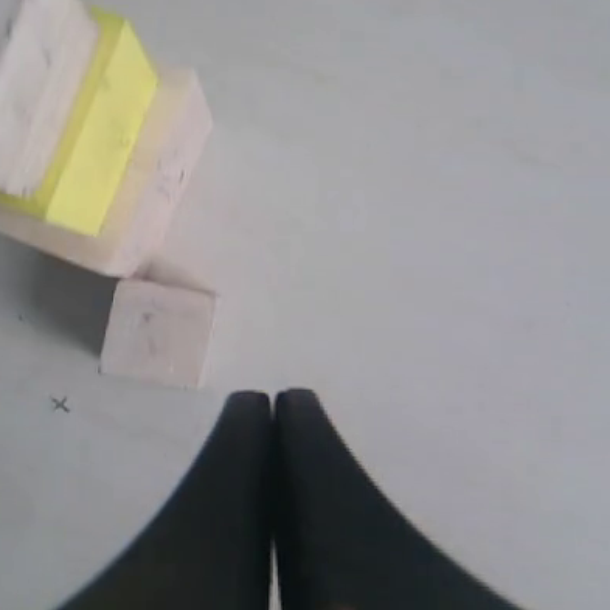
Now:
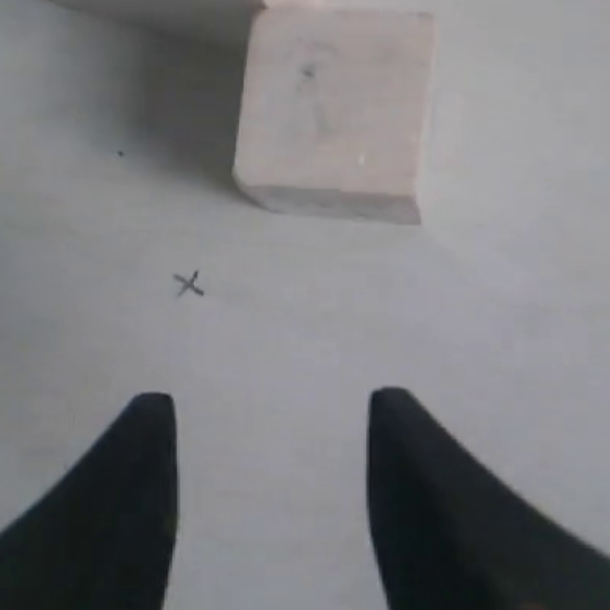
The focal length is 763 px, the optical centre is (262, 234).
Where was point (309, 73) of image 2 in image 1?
[146, 319]
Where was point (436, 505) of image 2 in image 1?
on the gripper
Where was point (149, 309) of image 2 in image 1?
[33, 421]
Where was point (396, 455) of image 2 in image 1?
on the gripper
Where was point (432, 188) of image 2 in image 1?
[212, 362]
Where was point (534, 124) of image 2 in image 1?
[271, 331]
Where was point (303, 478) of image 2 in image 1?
[123, 528]
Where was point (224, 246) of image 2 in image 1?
[85, 384]
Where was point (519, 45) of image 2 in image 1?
[267, 284]
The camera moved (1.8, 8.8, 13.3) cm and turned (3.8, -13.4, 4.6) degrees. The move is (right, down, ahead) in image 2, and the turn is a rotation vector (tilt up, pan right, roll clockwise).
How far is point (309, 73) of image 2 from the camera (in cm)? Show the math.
Same point in image 1: (146, 319)
Lens distortion: small
With the camera's turn undone = (146, 319) rotated by (-3.8, 13.4, -4.6) degrees = (334, 372)
Parallax in y = 372 − 73 = 299 px
Pixels from centre = 372 − 234 = 138 px
Depth = (focal length × move down − pixels from centre × move ahead) ÷ parallax = (763 × 8.8 − 138 × 13.3) ÷ 299 = (6714.4 − 1835.4) ÷ 299 = 4879 ÷ 299 = 16.3 cm
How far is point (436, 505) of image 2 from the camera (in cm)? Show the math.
Same point in image 1: it moves with the camera, so can't triangulate
Estimated depth ≈ 8.3 cm
